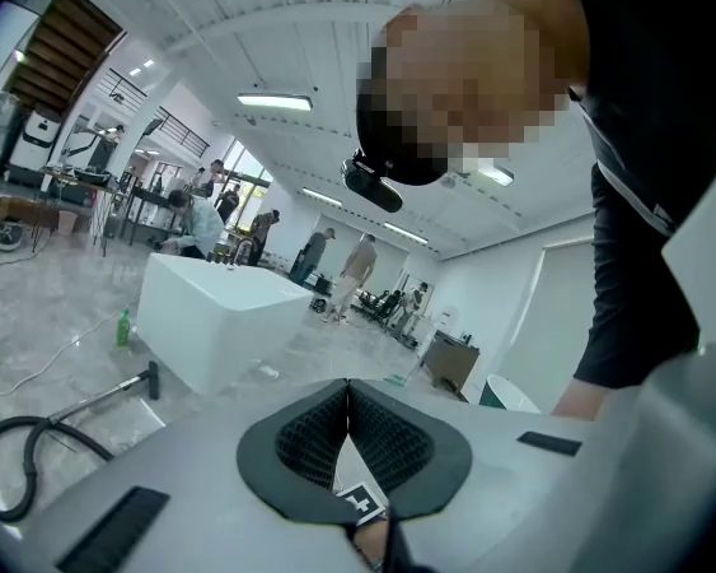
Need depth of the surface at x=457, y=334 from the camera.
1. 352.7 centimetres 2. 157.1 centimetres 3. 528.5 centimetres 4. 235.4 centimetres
1
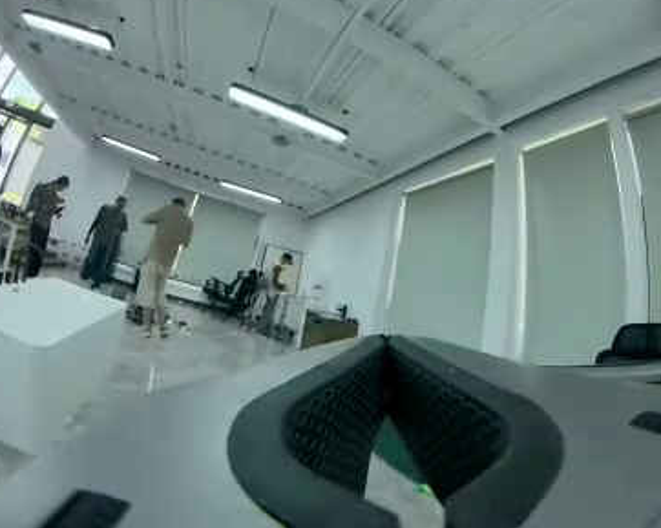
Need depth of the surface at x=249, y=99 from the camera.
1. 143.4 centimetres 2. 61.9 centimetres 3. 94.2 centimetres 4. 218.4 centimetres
4
